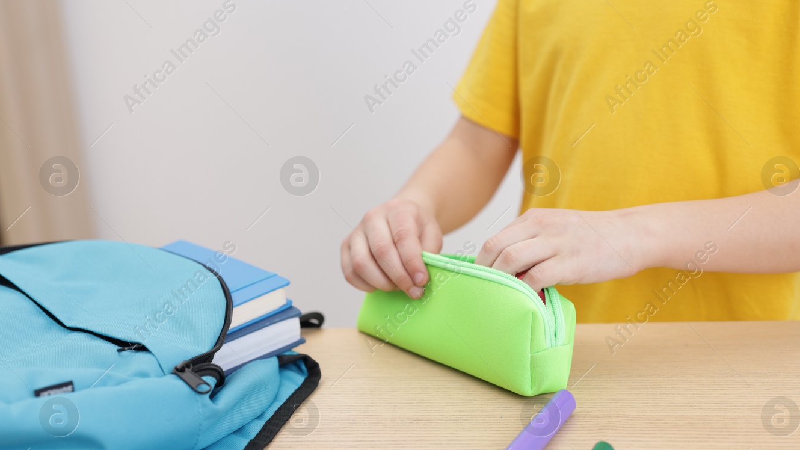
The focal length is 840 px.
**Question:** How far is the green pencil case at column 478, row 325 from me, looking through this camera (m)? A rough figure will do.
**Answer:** 0.60 m

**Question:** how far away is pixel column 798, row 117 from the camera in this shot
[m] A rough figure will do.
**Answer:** 0.77 m

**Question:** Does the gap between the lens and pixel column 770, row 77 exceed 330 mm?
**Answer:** yes

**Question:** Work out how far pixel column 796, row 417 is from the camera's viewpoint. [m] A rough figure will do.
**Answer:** 0.55 m

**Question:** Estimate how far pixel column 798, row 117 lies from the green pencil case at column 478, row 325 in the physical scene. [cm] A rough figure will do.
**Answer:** 40 cm

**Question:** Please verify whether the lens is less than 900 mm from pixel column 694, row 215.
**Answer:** yes

